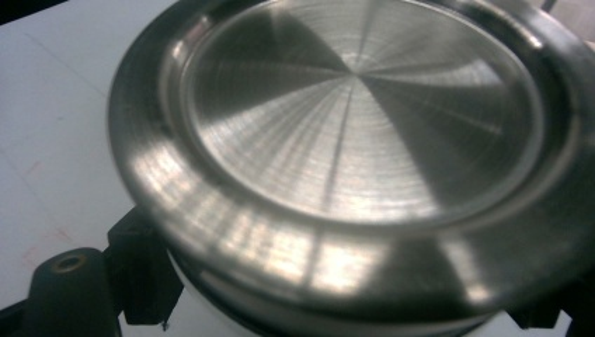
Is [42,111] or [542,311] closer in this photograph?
[542,311]

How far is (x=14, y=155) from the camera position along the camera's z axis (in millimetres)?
249

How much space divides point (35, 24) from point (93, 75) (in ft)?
0.516

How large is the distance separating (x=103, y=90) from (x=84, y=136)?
64 millimetres

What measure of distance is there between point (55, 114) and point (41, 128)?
1.8 centimetres

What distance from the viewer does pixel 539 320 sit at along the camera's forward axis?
0.076 meters

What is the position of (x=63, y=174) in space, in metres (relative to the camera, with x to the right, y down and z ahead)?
(-0.179, 0.004, 0.233)

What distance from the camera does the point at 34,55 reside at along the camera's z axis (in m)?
0.339

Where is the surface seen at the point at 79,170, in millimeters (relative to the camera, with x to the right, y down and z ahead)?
(-169, 1, 235)

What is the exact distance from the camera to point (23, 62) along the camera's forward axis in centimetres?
33.1

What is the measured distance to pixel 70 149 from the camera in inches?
9.82

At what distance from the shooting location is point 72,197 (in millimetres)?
220

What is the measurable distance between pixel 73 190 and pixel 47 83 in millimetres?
158

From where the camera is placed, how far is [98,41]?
0.354 meters

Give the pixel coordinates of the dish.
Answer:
(351,141)

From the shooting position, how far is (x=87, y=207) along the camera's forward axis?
0.214 meters

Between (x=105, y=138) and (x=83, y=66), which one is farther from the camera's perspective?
(x=83, y=66)

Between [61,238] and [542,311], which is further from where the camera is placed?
[61,238]
